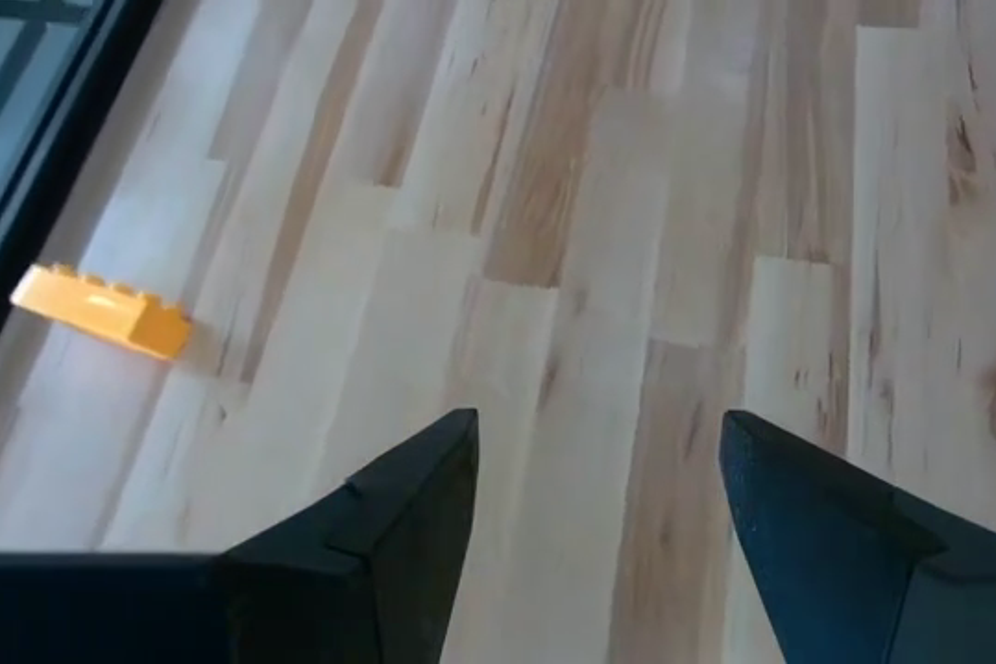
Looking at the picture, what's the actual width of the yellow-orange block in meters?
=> 0.024
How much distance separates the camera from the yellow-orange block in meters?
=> 0.262
